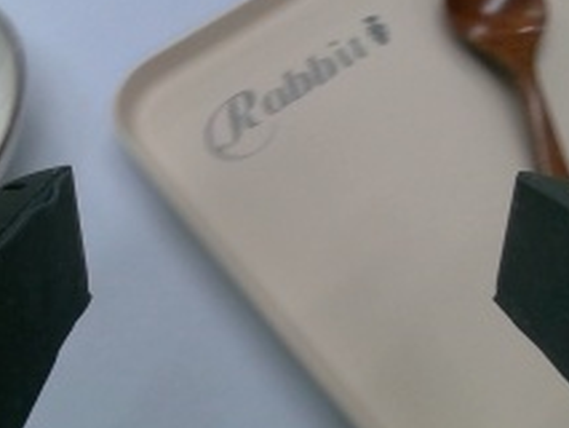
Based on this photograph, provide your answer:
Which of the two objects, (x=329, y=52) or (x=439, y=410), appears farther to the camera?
(x=329, y=52)

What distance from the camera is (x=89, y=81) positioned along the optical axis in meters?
0.27

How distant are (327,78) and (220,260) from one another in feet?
0.32

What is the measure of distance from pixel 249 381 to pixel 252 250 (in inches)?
1.87

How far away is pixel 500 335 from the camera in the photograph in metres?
0.19

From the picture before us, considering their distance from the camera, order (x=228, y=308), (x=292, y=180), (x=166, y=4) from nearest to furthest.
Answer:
(x=228, y=308)
(x=292, y=180)
(x=166, y=4)

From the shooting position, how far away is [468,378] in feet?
0.59

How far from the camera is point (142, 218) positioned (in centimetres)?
22.6

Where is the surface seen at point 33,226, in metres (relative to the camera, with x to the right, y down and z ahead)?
(-0.038, 0.002, 0.087)

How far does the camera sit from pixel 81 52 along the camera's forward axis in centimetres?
28.4

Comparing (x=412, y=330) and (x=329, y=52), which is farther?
(x=329, y=52)

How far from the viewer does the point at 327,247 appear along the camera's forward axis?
0.21 m

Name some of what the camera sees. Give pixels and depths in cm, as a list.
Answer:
- spoon (506, 30): 24.4 cm

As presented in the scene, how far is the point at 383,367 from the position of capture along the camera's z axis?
0.604 ft

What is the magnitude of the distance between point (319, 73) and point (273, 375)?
0.13 m

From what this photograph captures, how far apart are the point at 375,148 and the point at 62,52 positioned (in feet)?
0.54

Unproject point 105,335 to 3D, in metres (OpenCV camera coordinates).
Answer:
(-0.063, 0.043, 0.200)

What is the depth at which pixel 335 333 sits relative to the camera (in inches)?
7.54
